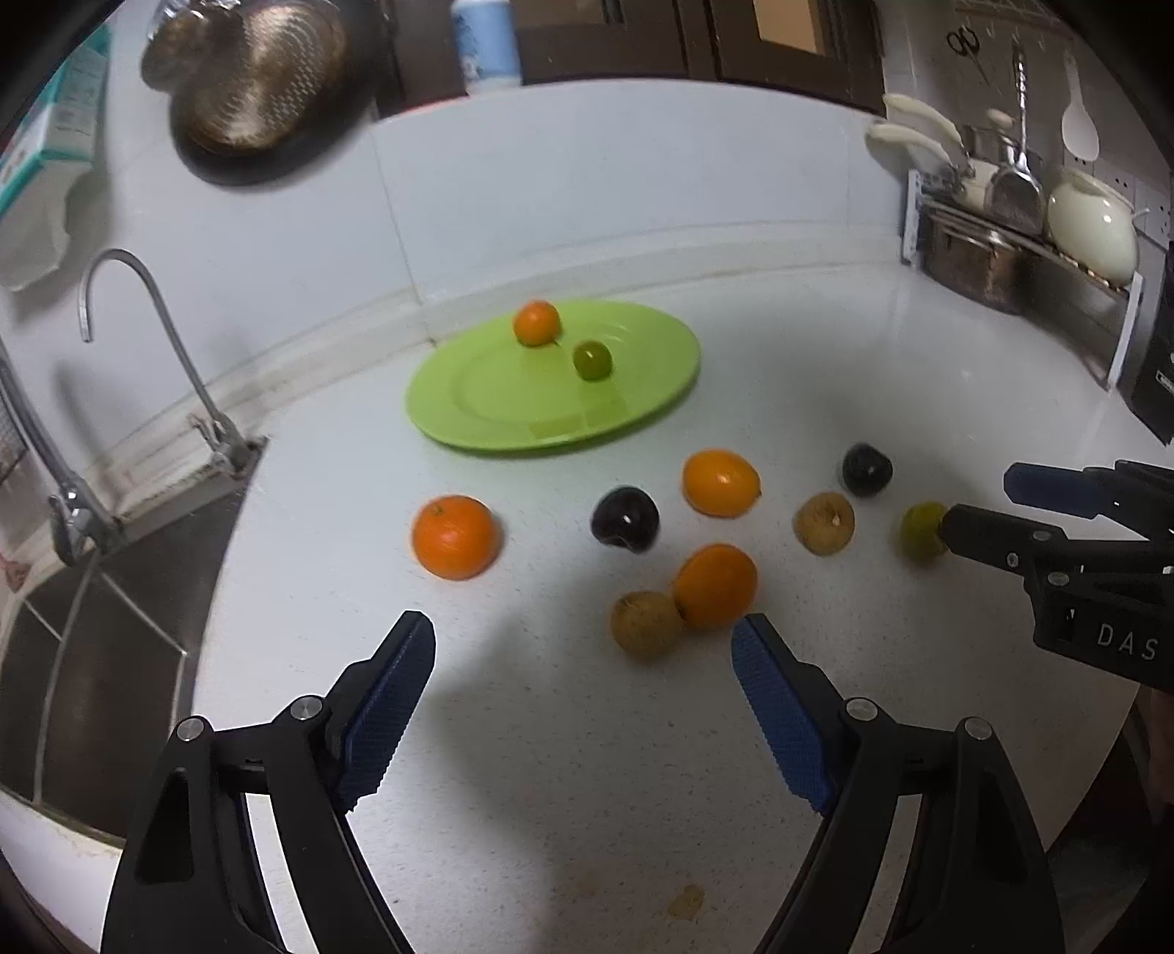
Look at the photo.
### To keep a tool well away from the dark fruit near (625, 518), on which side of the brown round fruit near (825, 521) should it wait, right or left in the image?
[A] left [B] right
B

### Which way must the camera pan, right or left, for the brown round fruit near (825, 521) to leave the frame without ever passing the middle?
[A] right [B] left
B

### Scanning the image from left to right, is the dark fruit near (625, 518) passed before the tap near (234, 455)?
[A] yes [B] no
B

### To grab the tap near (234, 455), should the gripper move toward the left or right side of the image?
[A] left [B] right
A

